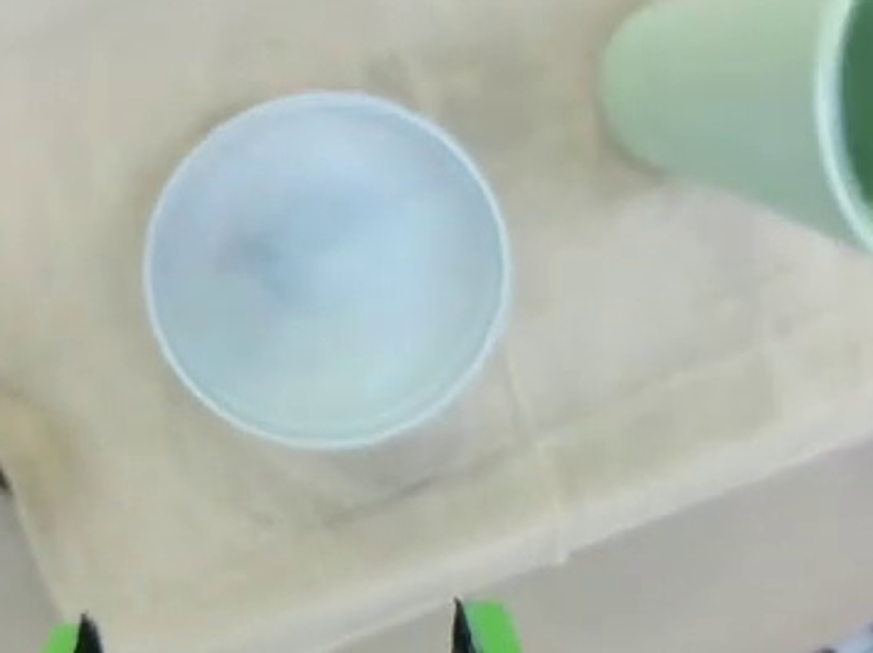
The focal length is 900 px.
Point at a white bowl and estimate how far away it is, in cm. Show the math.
Position in the image: (329, 272)
Endpoints: (146, 271), (509, 271)
Span in the image = 509 - 146 = 363 px
True span ~ 11.7 cm
Distance = focal length * true span / span in the image = 900 * 11.7 / 363 = 29.0 cm
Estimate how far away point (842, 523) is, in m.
0.393
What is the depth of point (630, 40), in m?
0.278
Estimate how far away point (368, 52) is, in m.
0.301
